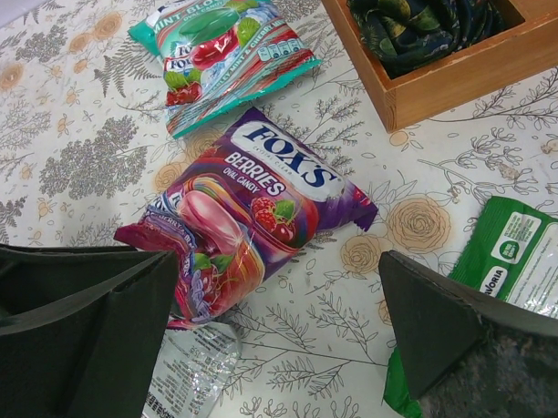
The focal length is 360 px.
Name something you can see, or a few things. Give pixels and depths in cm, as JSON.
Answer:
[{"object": "green packet", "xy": [523, 258], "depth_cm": 18.6}]

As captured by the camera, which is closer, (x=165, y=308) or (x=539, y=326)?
(x=539, y=326)

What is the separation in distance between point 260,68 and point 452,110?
5.72 inches

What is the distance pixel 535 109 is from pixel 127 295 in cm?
26.5

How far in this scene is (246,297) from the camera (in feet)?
0.821

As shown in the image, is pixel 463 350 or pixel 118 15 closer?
pixel 463 350

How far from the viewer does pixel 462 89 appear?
23.3cm

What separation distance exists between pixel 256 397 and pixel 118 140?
0.263m

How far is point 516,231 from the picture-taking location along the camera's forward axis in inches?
7.70

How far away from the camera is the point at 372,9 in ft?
0.736

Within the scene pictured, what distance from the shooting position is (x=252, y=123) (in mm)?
269

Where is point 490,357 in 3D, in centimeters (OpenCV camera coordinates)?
(4.3, 3.0, 7.1)

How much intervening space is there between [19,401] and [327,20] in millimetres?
334

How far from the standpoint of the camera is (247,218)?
216mm

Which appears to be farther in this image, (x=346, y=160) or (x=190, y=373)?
(x=346, y=160)

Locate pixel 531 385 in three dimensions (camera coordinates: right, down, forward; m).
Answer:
(0.043, 0.030, 0.060)

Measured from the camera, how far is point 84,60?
1.345ft

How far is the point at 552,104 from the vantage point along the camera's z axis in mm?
230
